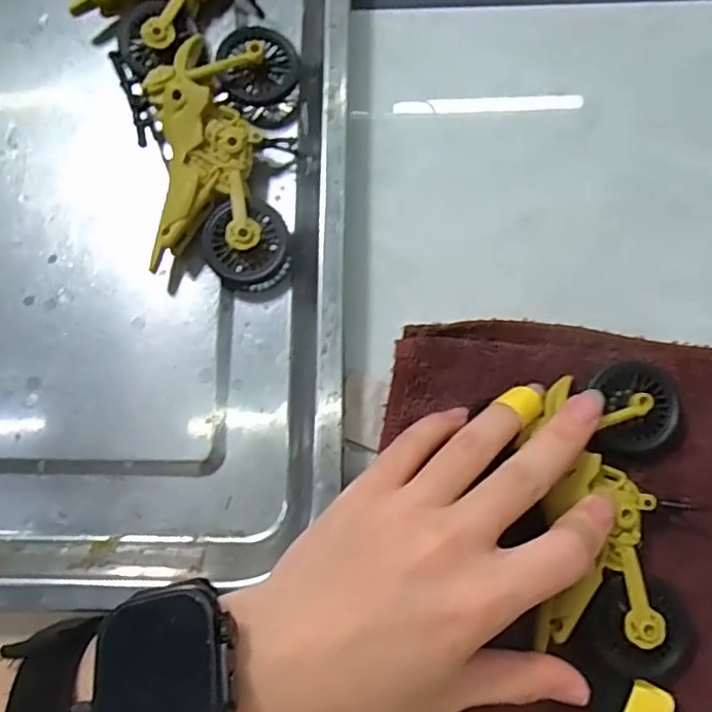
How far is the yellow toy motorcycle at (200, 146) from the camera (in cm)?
27.0
